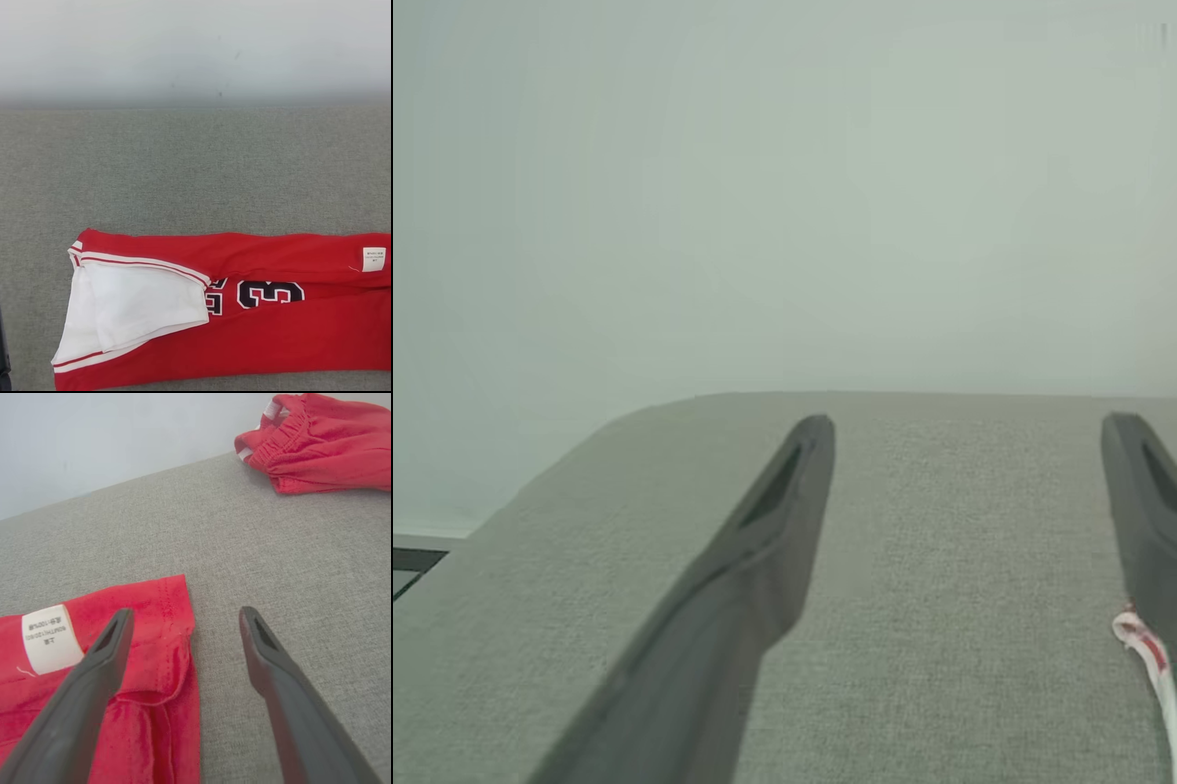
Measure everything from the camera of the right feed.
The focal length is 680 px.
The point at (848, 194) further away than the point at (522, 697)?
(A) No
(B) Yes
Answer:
B
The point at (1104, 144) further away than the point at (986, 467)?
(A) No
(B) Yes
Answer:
B
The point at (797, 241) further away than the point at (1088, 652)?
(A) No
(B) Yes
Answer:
B
